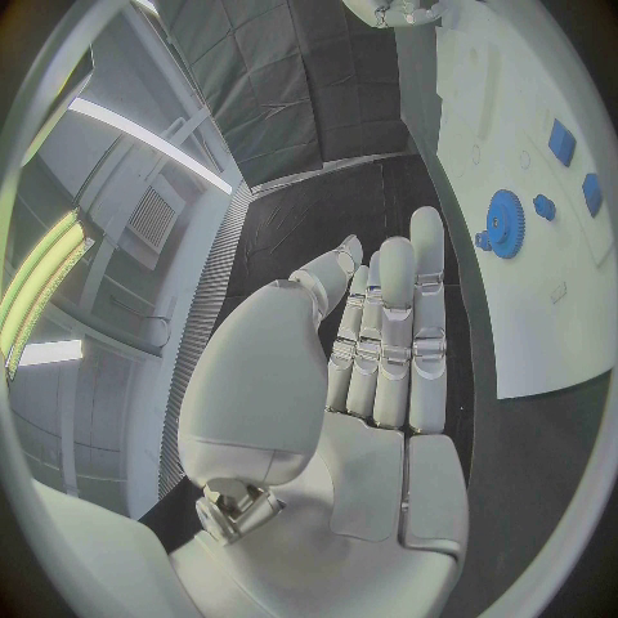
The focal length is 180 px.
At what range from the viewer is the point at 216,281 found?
1.19m

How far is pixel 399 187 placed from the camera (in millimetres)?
833

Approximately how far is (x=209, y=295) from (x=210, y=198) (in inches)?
54.33

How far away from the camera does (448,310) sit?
589 mm

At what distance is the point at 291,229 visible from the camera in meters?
1.05

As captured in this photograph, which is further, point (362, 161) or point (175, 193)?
point (175, 193)

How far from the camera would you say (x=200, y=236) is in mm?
1572

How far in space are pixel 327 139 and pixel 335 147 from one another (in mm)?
75

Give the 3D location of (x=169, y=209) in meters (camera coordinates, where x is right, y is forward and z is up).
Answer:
(-1.610, 1.454, 0.911)

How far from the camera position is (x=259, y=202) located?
135.1 centimetres

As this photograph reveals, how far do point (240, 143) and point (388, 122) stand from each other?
41.01 inches

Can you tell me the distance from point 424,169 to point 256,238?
1.17 m

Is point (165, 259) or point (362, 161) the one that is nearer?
point (362, 161)

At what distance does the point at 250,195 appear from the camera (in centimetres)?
148.1

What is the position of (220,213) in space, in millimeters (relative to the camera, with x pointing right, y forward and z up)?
(-972, 1604, 827)

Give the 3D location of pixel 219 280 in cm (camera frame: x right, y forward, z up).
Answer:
(-68.5, 118.0, 17.8)

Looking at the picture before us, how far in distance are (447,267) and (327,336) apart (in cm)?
61.3

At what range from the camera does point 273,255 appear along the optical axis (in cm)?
103.6

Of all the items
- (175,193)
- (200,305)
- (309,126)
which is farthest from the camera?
(175,193)

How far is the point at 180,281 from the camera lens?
140.4 cm

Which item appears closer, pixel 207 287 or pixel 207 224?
pixel 207 287

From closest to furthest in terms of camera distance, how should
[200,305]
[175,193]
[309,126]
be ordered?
[309,126], [200,305], [175,193]

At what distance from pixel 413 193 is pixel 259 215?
1.09 metres
